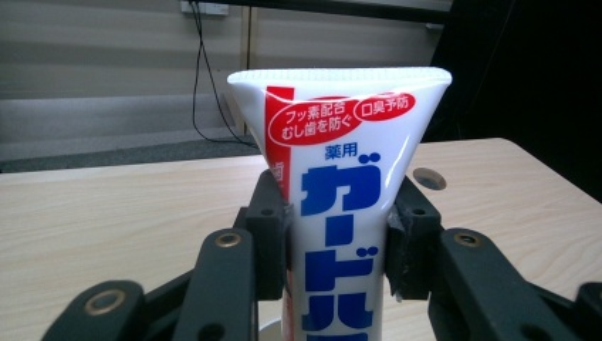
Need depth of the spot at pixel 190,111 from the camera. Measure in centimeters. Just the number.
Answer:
137.8
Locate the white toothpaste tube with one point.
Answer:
340,206
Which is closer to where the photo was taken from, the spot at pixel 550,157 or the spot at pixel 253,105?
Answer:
spot at pixel 253,105
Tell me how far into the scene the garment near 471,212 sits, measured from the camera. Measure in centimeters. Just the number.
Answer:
No garment visible
